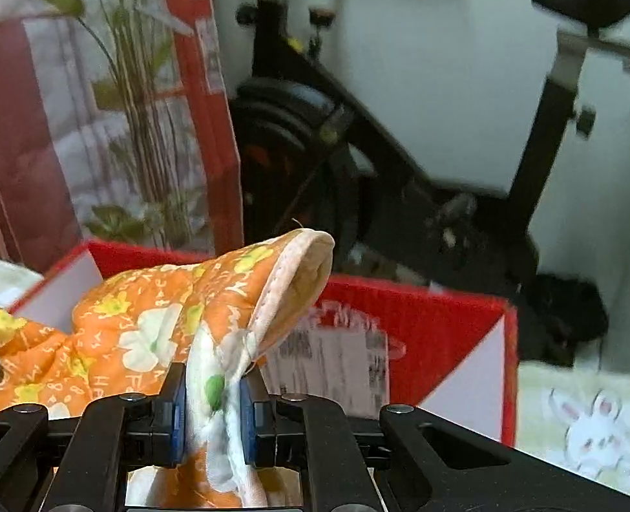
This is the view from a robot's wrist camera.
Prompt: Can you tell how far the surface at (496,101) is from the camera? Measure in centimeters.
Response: Around 103.0 cm.

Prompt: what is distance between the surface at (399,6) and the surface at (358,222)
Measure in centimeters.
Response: Around 52.8 cm.

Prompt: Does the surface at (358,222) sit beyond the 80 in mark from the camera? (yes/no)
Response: No.

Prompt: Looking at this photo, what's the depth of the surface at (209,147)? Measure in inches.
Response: Around 36.1 in.

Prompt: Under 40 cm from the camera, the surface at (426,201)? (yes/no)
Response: No.

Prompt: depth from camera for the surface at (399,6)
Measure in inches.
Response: Around 40.5 in.

